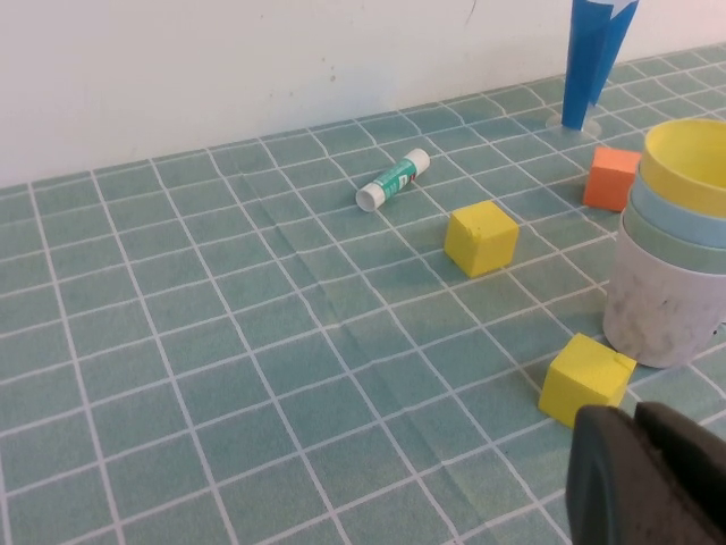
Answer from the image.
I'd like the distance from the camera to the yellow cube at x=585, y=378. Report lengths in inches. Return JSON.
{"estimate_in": 14}
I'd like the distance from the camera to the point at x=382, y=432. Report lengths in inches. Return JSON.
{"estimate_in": 15}
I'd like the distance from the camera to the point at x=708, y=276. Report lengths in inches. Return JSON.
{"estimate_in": 14}
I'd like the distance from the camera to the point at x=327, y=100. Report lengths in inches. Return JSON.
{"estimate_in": 25}
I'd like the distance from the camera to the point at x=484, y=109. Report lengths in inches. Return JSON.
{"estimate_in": 27}
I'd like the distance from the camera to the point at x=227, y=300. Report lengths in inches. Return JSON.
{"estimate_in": 18}
